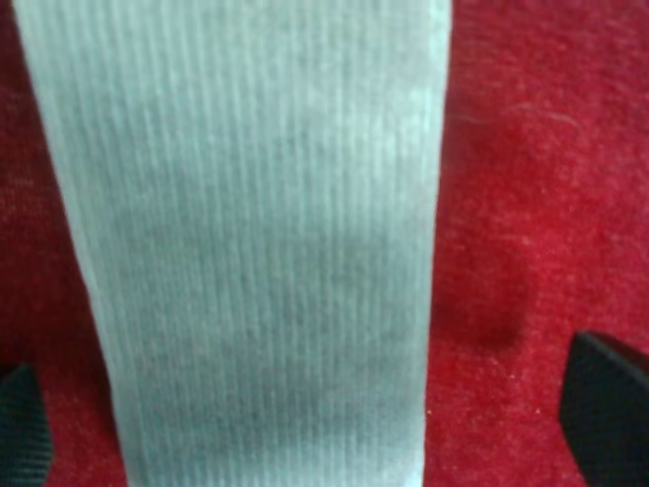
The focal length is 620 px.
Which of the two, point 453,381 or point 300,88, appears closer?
point 300,88

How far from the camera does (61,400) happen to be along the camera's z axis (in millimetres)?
155

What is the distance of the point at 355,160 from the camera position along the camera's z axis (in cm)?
12.1

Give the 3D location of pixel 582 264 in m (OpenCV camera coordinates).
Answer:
(0.066, 0.002, 0.164)

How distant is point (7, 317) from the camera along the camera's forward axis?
14.5 cm

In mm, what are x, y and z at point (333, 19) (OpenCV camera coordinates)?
(0, -42, 111)

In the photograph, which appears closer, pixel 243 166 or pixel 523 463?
pixel 243 166

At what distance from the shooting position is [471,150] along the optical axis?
0.148 metres

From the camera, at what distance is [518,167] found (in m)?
0.152

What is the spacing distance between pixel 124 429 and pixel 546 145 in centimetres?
11.7

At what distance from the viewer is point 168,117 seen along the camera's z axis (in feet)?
0.376

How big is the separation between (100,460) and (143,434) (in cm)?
3.2

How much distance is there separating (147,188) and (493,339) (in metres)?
0.098

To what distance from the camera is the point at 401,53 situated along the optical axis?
0.115m

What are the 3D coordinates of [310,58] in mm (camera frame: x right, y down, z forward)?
(-4, -36, 113)

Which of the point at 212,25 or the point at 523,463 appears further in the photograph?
the point at 523,463

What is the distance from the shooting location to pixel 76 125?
0.115 m

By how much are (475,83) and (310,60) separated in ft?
0.150

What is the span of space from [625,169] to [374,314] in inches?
2.99

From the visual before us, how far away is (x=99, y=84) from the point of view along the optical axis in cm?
11.1

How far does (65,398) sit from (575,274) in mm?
134
